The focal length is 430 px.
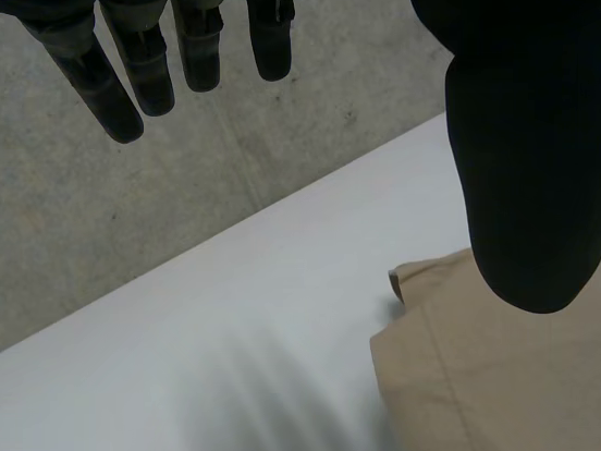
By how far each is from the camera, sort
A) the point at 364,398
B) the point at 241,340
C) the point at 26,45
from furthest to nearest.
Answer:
1. the point at 26,45
2. the point at 241,340
3. the point at 364,398

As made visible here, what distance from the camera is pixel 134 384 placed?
0.416 meters

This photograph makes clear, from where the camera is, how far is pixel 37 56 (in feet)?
1.776

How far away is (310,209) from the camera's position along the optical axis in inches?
24.95

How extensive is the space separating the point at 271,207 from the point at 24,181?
353 mm

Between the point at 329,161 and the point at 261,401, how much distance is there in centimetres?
49.0

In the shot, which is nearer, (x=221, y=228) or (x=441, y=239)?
(x=441, y=239)

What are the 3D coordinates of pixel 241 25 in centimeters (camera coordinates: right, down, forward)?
(-8.9, -29.8, 64.1)

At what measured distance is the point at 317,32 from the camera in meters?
0.693

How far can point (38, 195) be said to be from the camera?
573mm

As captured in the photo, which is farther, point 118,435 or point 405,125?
point 405,125

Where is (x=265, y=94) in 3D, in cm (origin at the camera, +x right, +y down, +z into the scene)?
(-5.6, -20.7, 67.9)

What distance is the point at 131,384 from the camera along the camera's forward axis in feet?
1.373

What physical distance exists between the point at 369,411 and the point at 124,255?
0.471 m

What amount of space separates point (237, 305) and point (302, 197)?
26.5 centimetres

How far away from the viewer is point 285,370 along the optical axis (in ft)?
1.177

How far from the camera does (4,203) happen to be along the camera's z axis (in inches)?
21.98

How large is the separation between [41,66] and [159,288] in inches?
12.90

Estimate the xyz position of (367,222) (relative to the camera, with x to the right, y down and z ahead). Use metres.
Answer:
(0.082, -0.003, 0.532)

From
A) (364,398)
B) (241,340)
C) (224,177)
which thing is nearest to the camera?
(364,398)

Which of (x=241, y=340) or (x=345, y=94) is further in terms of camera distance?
(x=345, y=94)

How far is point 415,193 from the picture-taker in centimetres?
56.1

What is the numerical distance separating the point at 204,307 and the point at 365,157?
0.405m
